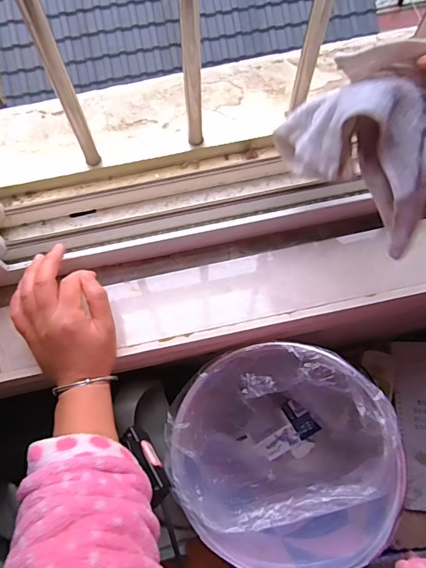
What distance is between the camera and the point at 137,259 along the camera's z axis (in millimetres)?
499

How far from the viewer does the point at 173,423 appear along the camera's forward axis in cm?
49.4

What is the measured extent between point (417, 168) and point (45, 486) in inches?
15.02

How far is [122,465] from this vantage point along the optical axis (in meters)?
0.35

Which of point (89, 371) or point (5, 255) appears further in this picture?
point (5, 255)

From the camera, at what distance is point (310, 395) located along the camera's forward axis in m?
0.55

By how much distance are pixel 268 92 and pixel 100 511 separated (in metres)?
0.55

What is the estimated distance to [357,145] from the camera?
1.204ft

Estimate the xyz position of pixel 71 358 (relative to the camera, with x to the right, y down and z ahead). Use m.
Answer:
(-0.135, 0.070, 0.412)

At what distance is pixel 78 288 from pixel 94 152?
0.629 ft

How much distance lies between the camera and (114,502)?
0.32 metres

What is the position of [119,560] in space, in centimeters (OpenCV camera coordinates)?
(-6.2, 18.2, 29.2)

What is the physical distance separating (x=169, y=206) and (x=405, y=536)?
0.62 metres

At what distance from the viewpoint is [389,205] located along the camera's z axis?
377 millimetres

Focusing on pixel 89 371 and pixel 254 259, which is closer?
pixel 89 371

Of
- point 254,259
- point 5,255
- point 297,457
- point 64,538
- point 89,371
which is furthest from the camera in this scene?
point 254,259

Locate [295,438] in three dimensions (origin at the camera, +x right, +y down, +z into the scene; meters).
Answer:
(0.121, 0.228, 0.667)

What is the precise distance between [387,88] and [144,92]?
366mm

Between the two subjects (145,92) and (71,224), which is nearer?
(71,224)

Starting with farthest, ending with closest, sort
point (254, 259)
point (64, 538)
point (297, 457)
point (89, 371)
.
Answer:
point (254, 259)
point (297, 457)
point (89, 371)
point (64, 538)

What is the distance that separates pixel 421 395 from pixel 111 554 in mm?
617

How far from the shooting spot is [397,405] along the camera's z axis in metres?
0.75

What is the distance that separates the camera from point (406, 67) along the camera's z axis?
0.36 meters
